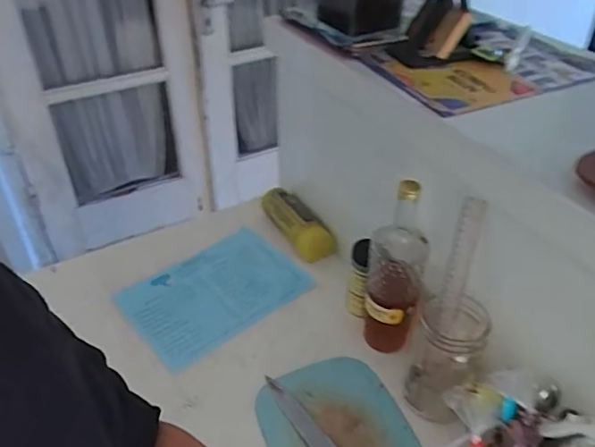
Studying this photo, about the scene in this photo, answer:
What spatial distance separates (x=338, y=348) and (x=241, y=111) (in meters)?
1.33

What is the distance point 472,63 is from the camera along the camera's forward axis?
772 millimetres

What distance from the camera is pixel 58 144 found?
167.7 cm

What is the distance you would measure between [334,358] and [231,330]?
17.3 cm

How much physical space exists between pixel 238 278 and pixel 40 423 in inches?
26.50

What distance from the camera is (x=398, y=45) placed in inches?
33.22

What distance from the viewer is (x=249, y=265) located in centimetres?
96.0

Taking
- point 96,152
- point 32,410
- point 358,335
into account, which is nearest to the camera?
point 32,410

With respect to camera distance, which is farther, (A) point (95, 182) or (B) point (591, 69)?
(A) point (95, 182)

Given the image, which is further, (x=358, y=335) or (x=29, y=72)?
(x=29, y=72)

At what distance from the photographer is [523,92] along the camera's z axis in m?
0.71

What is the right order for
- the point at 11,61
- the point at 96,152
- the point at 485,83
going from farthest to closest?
the point at 96,152, the point at 11,61, the point at 485,83

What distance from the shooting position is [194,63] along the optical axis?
1794 mm

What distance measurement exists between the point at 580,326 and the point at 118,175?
158.7 cm

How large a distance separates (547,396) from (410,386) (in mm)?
181

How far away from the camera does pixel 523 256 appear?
61.8cm

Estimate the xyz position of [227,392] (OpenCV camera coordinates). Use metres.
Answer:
(-0.102, 0.245, 0.791)

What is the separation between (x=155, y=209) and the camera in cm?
198.7

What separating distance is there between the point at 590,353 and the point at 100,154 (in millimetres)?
1584

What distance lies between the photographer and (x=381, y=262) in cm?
73.6

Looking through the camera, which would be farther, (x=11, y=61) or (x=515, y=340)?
(x=11, y=61)

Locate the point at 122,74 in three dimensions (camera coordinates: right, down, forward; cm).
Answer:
(-56.8, -48.3, 176.5)

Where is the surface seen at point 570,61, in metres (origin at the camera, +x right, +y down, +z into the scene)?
(0.397, -0.236, 0.790)
